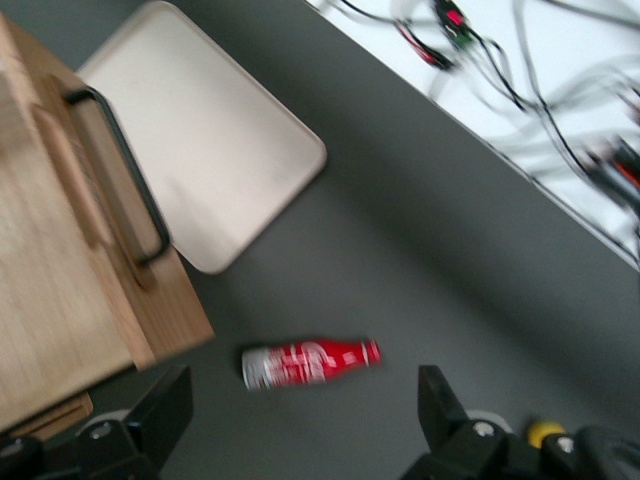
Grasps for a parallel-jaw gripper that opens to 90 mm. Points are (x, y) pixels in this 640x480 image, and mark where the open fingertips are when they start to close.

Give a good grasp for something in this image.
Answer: [[308, 333], [315, 382]]

